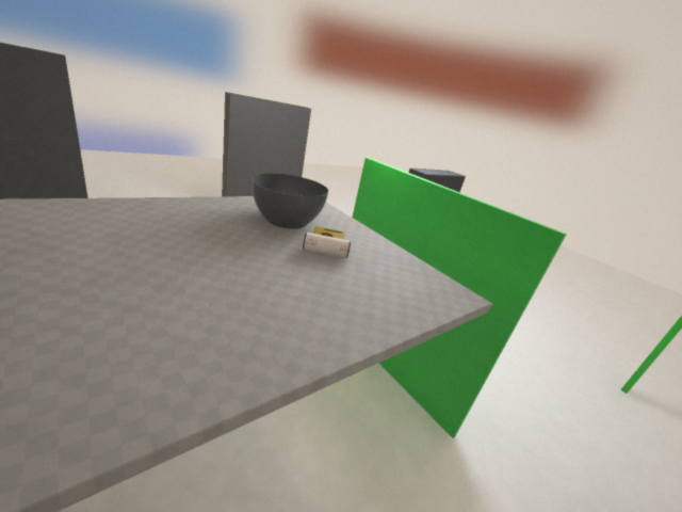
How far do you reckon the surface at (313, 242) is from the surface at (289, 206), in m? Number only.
0.152

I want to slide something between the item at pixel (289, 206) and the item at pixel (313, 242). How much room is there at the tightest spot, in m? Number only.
0.089

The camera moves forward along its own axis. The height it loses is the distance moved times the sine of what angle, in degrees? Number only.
26

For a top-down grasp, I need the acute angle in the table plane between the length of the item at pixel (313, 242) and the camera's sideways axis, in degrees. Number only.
3

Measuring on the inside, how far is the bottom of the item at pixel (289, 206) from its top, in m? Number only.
0.129

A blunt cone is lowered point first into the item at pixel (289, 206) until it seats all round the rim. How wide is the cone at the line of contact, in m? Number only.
0.250

